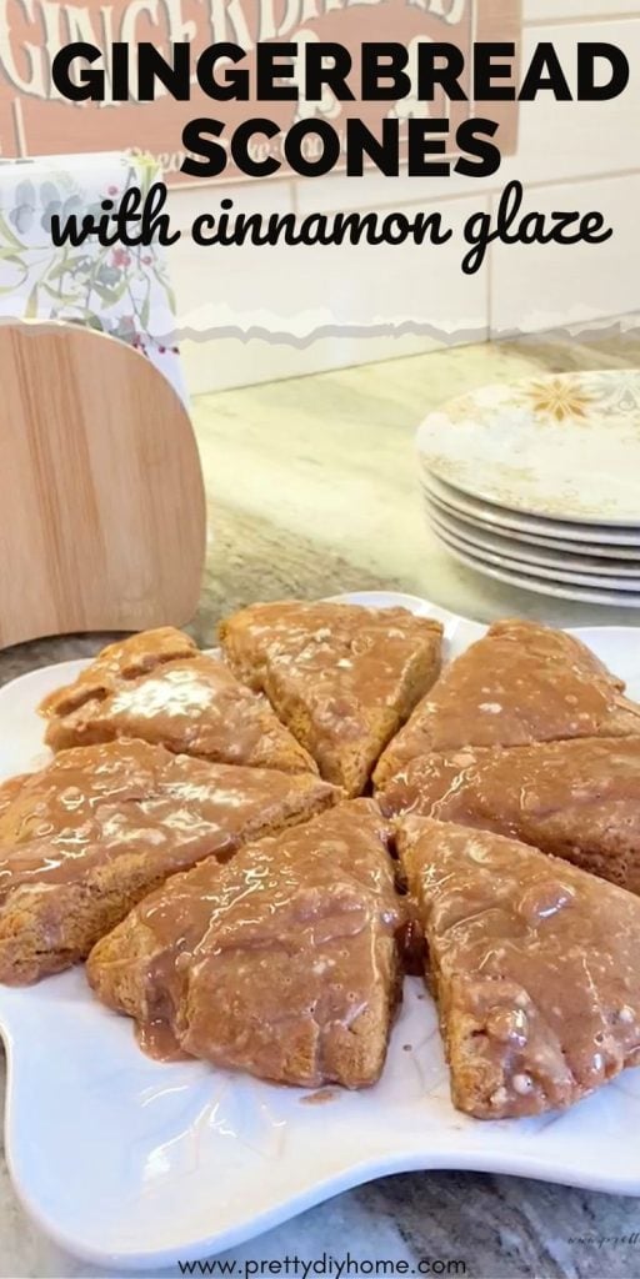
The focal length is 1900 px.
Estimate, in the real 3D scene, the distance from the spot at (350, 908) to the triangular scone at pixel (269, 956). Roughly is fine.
~27 millimeters
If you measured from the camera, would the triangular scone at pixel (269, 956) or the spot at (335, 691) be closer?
the triangular scone at pixel (269, 956)
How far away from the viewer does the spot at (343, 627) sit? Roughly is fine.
~656 millimeters
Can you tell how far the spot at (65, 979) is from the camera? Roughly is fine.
~544 millimeters
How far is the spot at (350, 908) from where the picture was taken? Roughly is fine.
~533 millimeters
